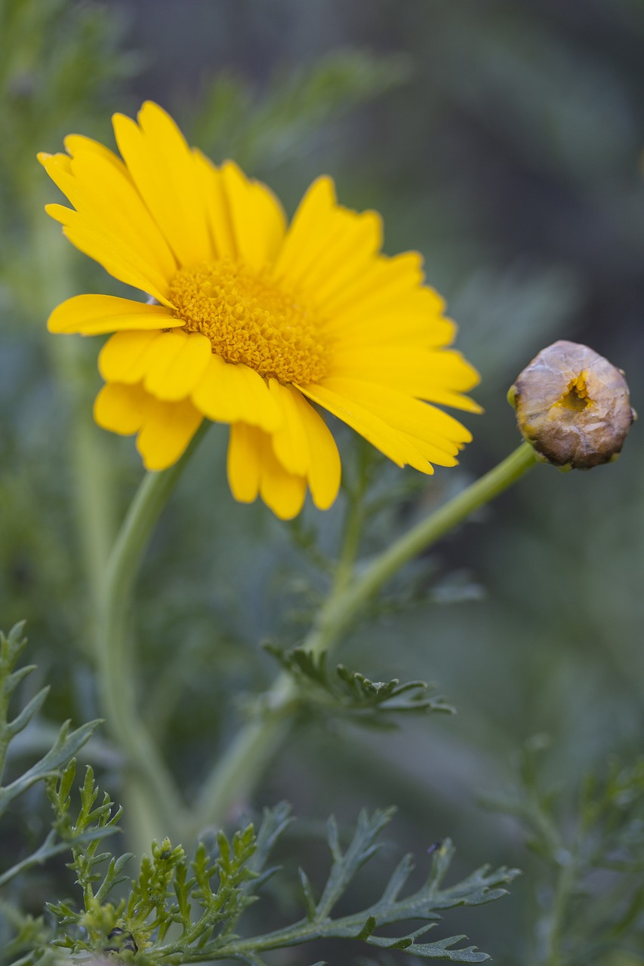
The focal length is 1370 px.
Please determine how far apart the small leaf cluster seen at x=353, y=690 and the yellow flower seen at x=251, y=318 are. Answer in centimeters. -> From the small leaf cluster seen at x=353, y=690 to the yellow flower seen at x=251, y=318 it is 3.9 cm.
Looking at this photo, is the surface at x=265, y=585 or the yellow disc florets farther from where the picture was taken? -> Of the surface at x=265, y=585 and the yellow disc florets, the one sitting further away is the surface at x=265, y=585.
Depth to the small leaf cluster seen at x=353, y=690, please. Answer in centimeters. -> From where the picture was taken, the small leaf cluster seen at x=353, y=690 is about 14.0 cm away.
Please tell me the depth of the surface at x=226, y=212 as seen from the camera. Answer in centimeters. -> Along the camera's viewing axis, the surface at x=226, y=212 is 15.4 cm out.
